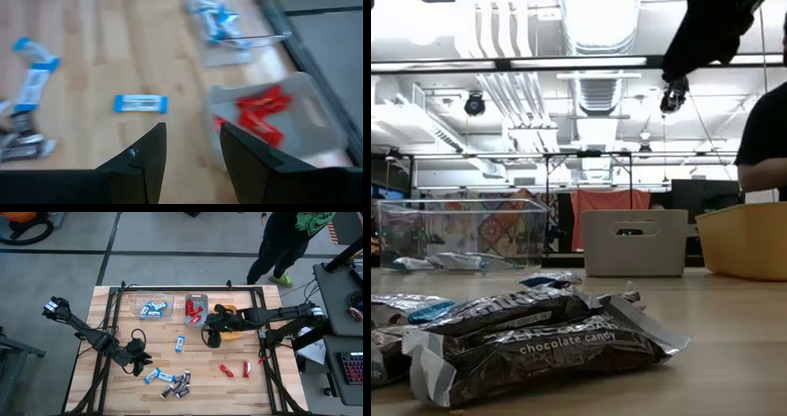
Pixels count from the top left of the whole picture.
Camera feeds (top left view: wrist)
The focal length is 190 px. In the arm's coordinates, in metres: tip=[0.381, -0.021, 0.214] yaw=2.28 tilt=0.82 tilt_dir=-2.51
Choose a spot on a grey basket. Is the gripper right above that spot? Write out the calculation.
Grey basket: pixel (272, 122)
Spot straight below the gripper: (176, 170)
Offset right in the image ≈ 0.185 m
Offset up in the image ≈ 0.089 m
Image right, in the arm's axes = (cos(yaw), sin(yaw)) = (cos(2.28), sin(2.28)) = (-0.651, 0.759)
Image up, in the arm's axes = (-sin(yaw), cos(yaw)) = (-0.759, -0.651)
Move = offset right × image right + offset up × image up = 0.185 × (-0.651, 0.759) + 0.089 × (-0.759, -0.651) = (-0.188, 0.082) m
New position = tip + move = (0.381, -0.021) + (-0.188, 0.082) = (0.193, 0.061) m
Distance to move = √((-0.188)² + 0.082²) = 0.205 m
Lined up (within 0.02 m)? 0.205 ≥ 0.02, so no
